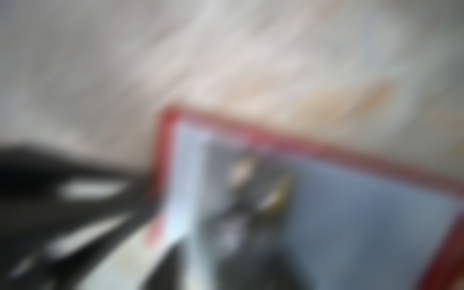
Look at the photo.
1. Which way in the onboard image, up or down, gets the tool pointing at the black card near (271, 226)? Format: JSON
{"estimate": "up"}
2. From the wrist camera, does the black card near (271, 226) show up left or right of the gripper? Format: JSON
{"estimate": "right"}
